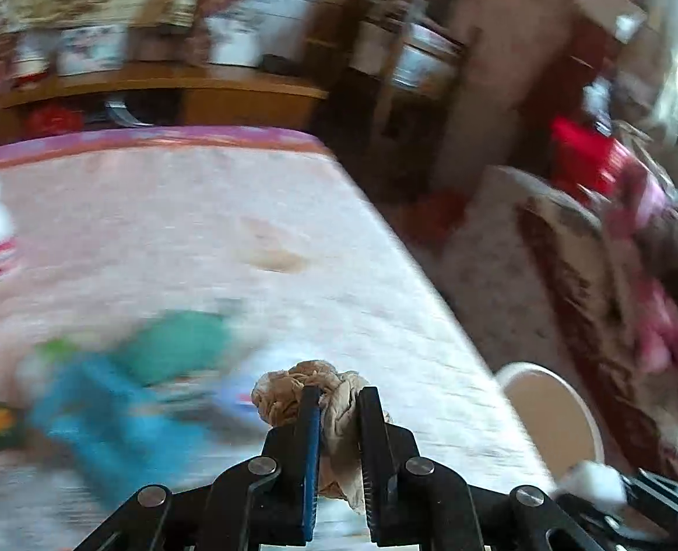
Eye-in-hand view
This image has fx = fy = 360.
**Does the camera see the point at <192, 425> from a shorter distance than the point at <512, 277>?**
Yes

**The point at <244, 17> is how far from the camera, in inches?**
Approximately 48.8 inches

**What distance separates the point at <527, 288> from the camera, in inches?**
Approximately 33.0 inches

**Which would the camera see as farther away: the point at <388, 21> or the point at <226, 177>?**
The point at <388, 21>

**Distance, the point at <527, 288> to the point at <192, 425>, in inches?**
Approximately 34.4 inches

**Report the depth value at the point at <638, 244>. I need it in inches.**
Approximately 23.9 inches

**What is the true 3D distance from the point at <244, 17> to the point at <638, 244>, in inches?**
Approximately 64.7 inches

